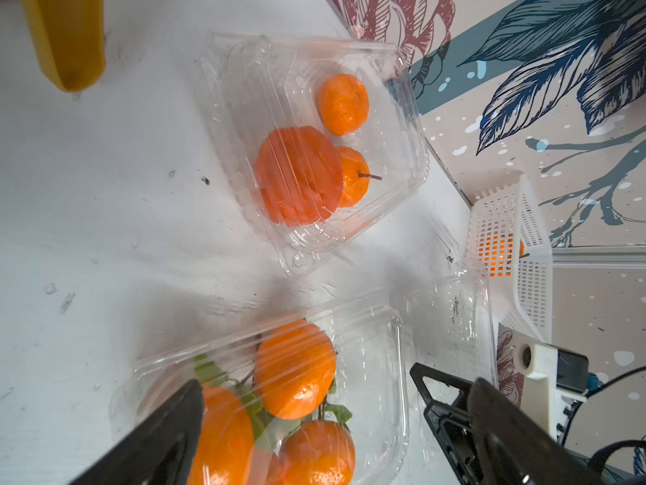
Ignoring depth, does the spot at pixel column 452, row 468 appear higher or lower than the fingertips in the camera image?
The spot at pixel column 452, row 468 is lower in the camera image.

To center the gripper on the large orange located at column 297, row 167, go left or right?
Left, as far as I can tell.

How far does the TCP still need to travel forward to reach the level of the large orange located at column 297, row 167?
Approx. 13.6 cm.

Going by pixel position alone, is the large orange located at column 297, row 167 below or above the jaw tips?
In the 2D image, the large orange located at column 297, row 167 is above the jaw tips.

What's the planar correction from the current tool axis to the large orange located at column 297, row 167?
Shift 2.7 cm left and 4.1 cm up.

